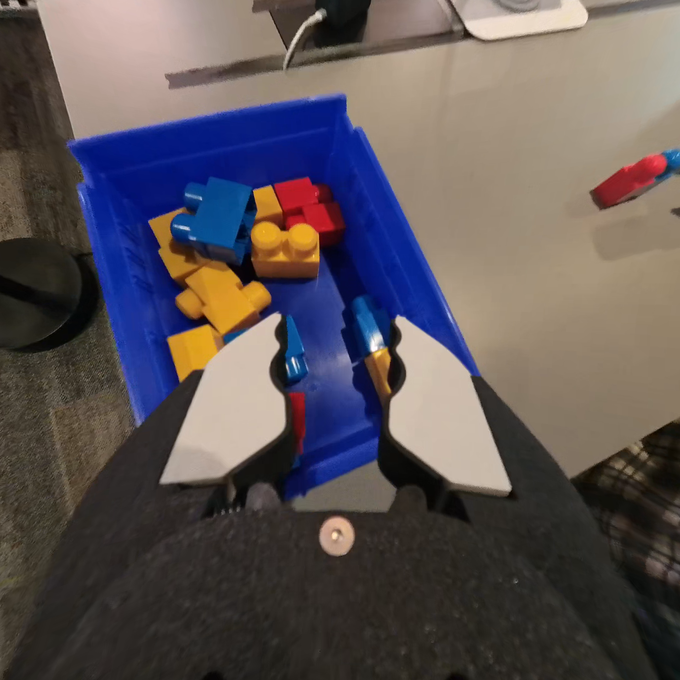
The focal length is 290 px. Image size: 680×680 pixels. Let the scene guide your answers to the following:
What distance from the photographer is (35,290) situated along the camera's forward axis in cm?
92.3

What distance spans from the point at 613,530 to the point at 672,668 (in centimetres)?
12.0

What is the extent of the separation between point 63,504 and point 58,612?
1.25 metres

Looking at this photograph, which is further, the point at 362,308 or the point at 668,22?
the point at 668,22

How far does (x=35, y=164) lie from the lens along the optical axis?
3.529ft

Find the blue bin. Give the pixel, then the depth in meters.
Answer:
(390, 235), 0.239 meters

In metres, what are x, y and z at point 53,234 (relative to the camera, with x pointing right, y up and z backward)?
(-1.036, 0.382, -1.032)

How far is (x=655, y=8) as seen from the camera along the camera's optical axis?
0.49 m

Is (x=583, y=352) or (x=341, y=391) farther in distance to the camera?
(x=583, y=352)

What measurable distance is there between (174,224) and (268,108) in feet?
0.40

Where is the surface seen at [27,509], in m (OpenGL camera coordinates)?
(-0.948, -0.515, -0.867)

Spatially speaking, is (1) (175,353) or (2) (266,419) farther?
(1) (175,353)

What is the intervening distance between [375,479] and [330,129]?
330 millimetres

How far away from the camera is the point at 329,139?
0.886 feet

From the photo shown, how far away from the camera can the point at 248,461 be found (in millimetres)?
65

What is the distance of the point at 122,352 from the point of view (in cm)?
17.4

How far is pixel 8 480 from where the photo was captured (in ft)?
2.88

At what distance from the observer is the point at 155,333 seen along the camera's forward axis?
0.21 meters
